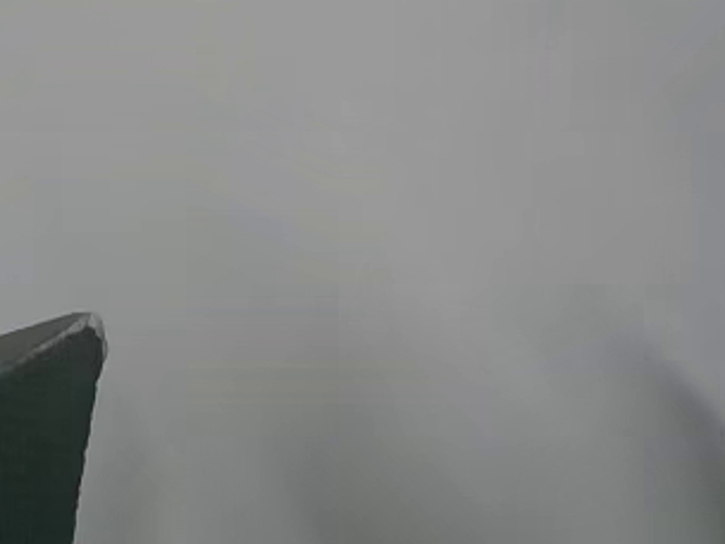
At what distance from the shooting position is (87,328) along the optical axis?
95 mm

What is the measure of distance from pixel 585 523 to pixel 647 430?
1.4 cm

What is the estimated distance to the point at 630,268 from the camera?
13.3 cm

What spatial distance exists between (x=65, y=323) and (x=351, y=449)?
1.88 inches

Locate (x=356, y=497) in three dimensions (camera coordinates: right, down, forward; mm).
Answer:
(-1, 29, 124)

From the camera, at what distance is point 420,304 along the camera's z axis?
13.7 cm

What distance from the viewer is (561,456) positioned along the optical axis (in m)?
0.122

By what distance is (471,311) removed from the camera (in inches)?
5.31

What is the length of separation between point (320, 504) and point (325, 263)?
0.121 ft

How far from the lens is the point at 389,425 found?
128 mm

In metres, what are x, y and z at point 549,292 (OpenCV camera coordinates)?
(0.026, 0.003, 0.134)

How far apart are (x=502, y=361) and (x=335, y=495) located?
0.029 metres

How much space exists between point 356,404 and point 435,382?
0.037 feet

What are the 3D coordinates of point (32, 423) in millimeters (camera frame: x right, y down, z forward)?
(-28, 13, 79)

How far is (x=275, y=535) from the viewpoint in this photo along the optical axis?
123mm

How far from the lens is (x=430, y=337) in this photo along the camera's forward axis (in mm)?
134

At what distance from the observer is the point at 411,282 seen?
0.139 m
